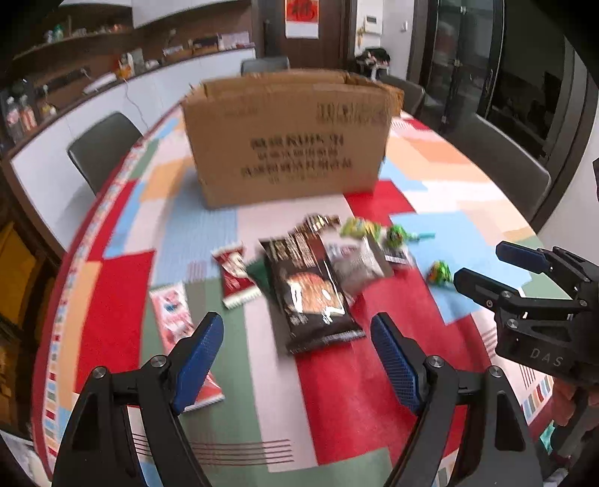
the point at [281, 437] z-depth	0.132 metres
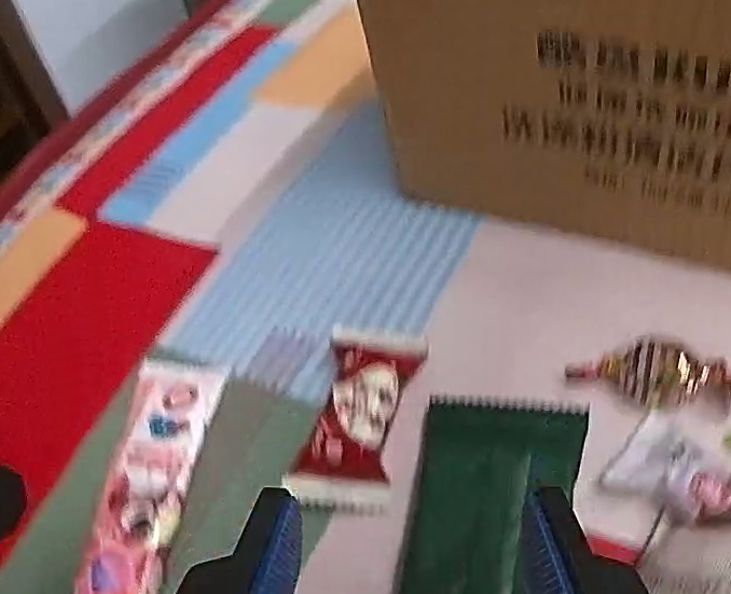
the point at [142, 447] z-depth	0.223 metres
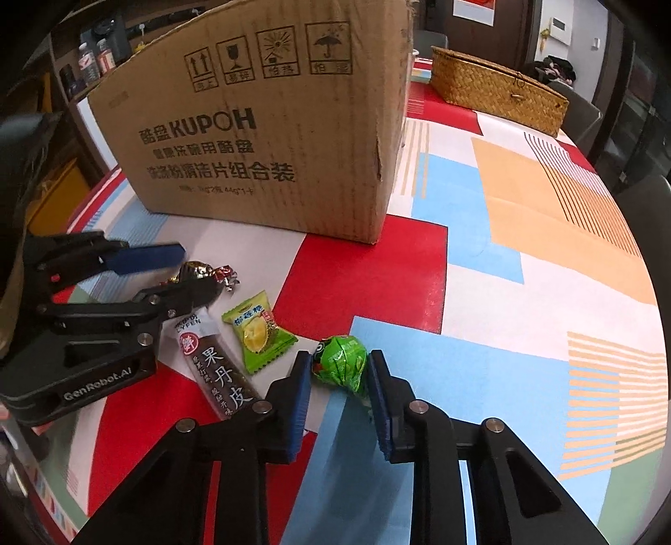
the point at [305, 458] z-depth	0.103 metres
